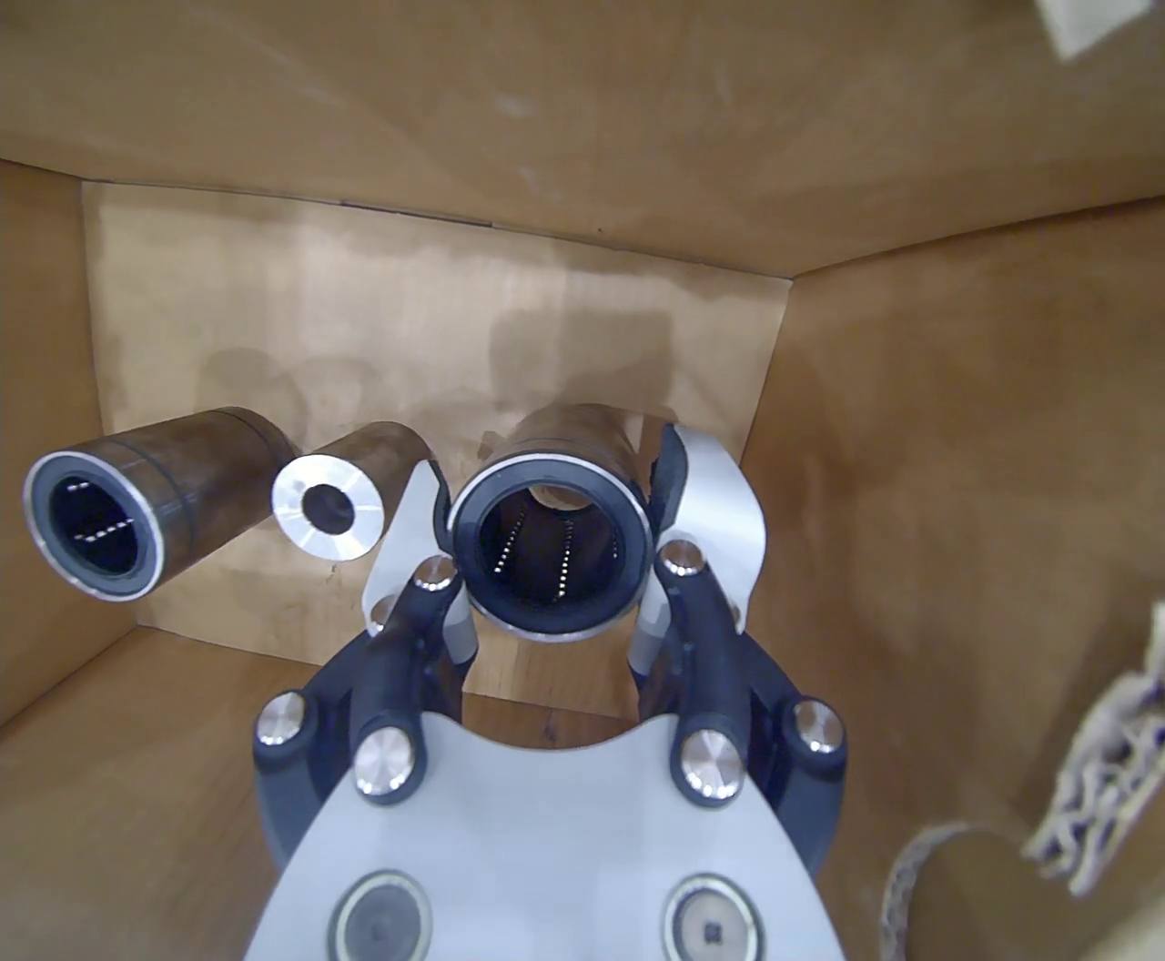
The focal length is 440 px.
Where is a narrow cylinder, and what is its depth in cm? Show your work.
Position in the image: (328, 505)
Edges: (302, 550), (381, 422)
Span in pixels = sqrt((381 - 302)**2 + (550 - 422)**2) = 150 px
Actual span ~ 5.4 cm
Distance from the camera = focal length * actual span / span in pixels = 440 * 5.4 / 150 = 15.8 cm
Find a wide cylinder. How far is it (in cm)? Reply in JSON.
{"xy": [96, 513], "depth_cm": 13.8}
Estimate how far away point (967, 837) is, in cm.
6.5
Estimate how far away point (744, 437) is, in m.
0.175
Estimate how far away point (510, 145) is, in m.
0.083
